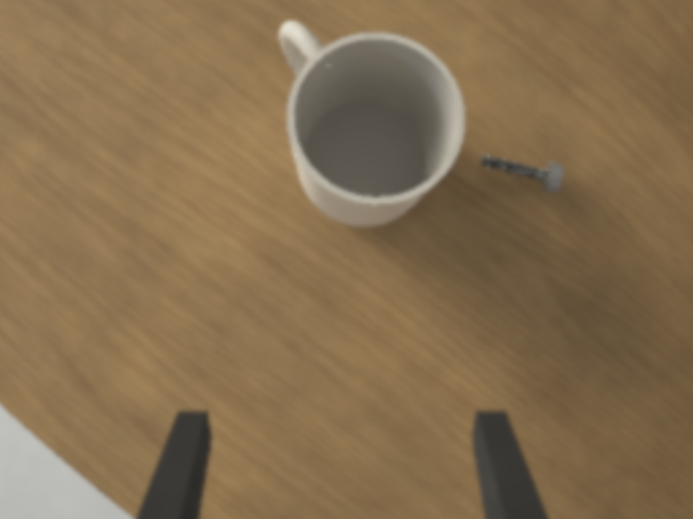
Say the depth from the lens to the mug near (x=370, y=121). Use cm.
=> 42.0
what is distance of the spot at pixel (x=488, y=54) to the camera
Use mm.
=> 428
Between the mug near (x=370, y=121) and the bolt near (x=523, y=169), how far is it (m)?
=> 0.099
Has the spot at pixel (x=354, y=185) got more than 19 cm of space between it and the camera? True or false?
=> True
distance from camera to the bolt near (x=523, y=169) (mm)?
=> 412
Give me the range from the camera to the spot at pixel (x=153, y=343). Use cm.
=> 41.5
